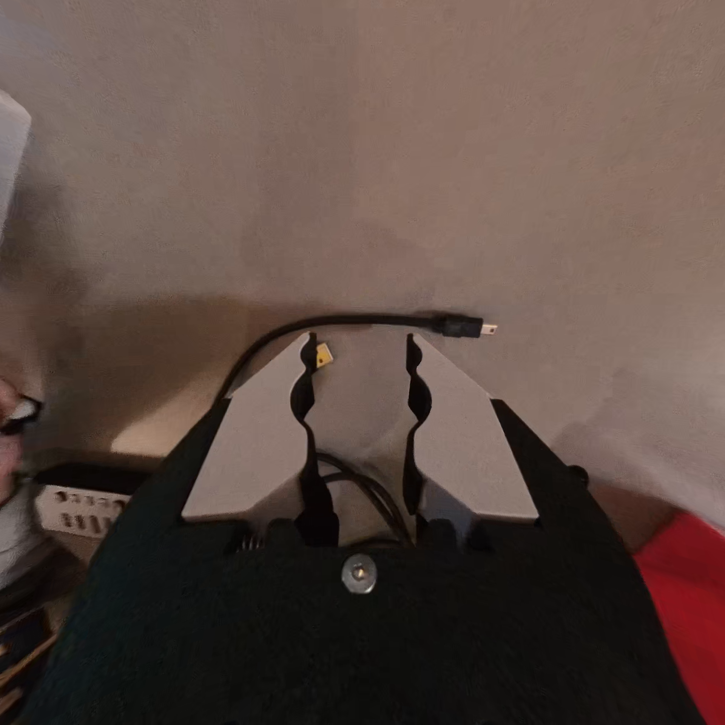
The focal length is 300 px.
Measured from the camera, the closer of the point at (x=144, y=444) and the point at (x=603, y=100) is the point at (x=603, y=100).
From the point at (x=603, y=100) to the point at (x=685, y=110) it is 32 mm.
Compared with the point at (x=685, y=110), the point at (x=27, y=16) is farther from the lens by 50 mm.
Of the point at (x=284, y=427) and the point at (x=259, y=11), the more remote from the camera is the point at (x=259, y=11).
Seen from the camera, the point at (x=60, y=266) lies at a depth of 213 mm.
